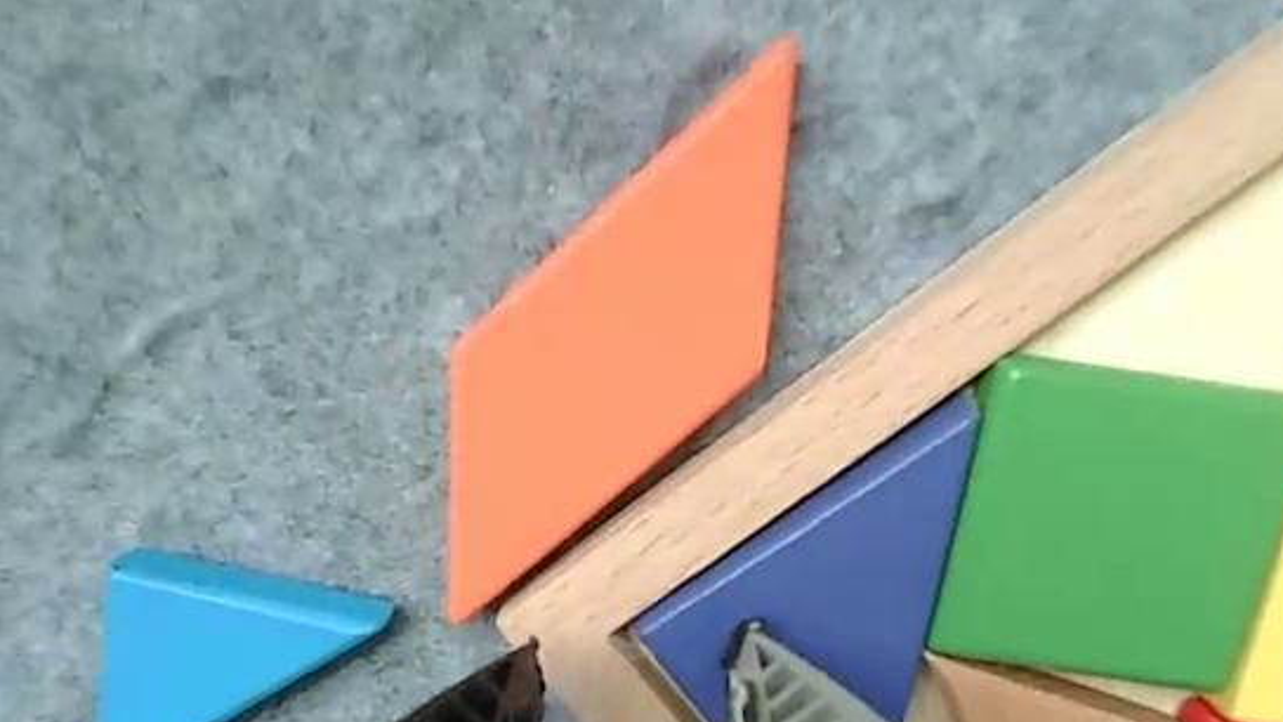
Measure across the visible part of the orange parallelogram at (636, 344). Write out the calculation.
Physical span ≈ 2.6 cm
Opposite edges: (550, 252), (709, 423)
Apparent span = √((709 − 550)² + (423 − 252)²) = 233 px
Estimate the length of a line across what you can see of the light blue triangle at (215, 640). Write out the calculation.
Physical span ≈ 2.3 cm
Opposite edges: (164, 550), (255, 709)
Apparent span = √((255 − 164)² + (709 − 550)²) = 183 px
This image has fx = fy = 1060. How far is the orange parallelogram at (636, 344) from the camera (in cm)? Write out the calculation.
Distance from the camera = focal length × physical span ÷ apparent span = 1060 × 2.6 ÷ 233 = 11.8 cm
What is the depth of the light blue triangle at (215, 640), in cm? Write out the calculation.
Distance from the camera = focal length × physical span ÷ apparent span = 1060 × 2.3 ÷ 183 = 13.3 cm
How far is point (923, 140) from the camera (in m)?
0.119
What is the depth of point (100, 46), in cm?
12.0
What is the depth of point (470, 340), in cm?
11.9
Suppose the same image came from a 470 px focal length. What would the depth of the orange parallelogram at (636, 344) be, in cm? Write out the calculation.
Distance from the camera = focal length × physical span ÷ apparent span = 470 × 2.6 ÷ 233 = 5.2 cm
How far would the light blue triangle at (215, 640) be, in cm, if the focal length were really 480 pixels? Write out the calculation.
Distance from the camera = focal length × physical span ÷ apparent span = 480 × 2.3 ÷ 183 = 6.0 cm
